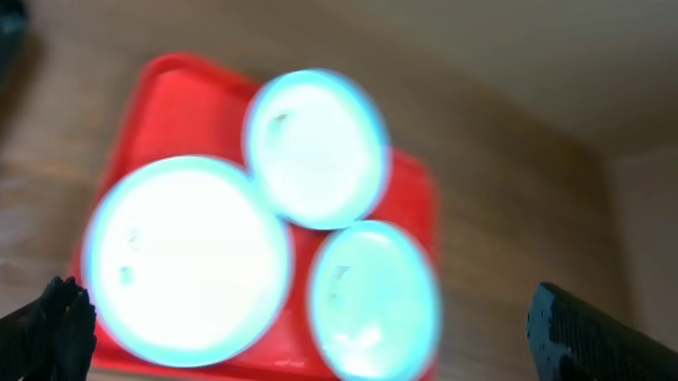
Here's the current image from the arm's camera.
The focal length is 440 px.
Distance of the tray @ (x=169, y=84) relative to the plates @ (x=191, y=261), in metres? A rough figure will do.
approximately 0.18m

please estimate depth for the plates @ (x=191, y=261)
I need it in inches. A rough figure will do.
approximately 16in

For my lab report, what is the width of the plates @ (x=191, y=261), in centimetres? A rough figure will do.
approximately 18cm

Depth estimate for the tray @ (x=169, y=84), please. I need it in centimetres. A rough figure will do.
approximately 45cm

